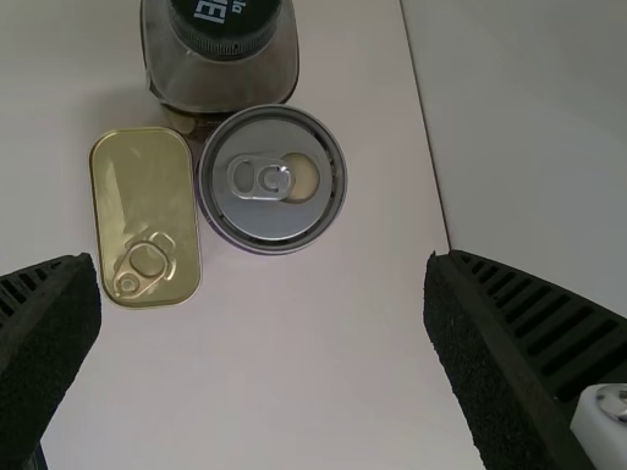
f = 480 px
the spot at (38, 314) vs the spot at (87, 453) nearer camera	The spot at (38, 314).
distance the spot at (603, 131) to the spot at (187, 193)	21 centimetres.
camera-to-spot at (603, 131) distance	21 centimetres.
estimated 3D distance, the spot at (38, 314) to the spot at (87, 453)	27 centimetres.
